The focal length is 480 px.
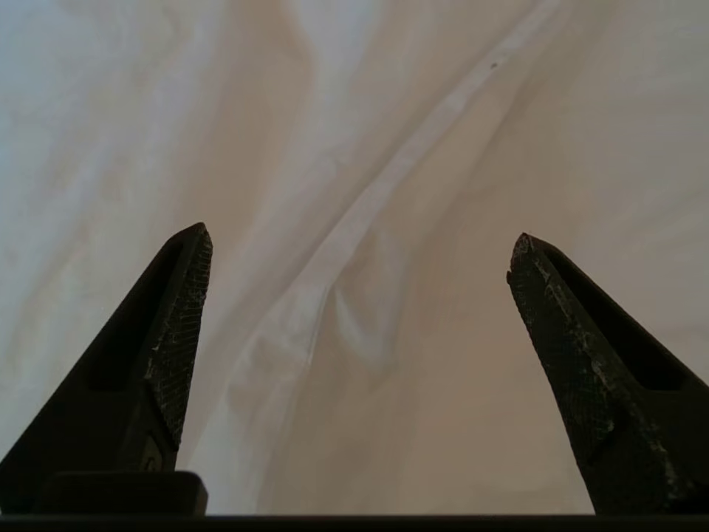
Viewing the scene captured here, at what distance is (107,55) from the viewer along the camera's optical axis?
0.842ft

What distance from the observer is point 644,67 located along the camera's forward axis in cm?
22.4

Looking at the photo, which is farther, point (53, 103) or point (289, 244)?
point (53, 103)

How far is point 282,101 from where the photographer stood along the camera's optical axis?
0.20 metres

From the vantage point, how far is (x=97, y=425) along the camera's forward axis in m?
0.07

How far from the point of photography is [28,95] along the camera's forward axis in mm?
273

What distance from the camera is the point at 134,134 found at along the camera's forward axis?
0.24 m

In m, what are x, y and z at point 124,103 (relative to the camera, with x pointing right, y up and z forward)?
(-0.123, 0.087, 0.248)

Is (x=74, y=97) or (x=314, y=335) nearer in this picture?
(x=314, y=335)

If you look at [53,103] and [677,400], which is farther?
[53,103]

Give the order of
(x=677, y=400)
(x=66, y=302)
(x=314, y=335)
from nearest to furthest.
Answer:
(x=677, y=400)
(x=314, y=335)
(x=66, y=302)

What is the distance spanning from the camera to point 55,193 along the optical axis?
0.26m

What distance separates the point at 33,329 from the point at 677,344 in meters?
0.32

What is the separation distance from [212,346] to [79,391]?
14.3 centimetres

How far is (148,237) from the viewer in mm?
233

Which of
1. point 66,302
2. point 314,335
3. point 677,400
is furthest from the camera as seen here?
point 66,302

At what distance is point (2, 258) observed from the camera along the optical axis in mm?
269

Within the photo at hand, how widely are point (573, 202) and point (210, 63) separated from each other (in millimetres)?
181

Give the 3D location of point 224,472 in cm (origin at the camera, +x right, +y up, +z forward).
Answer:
(-5.6, -8.9, 20.3)

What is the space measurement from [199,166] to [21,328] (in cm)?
14.9

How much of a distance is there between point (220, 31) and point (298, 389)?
16.8 cm

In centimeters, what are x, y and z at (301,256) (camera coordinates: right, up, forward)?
(-2.2, 0.4, 20.0)

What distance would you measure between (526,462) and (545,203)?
11.5 centimetres
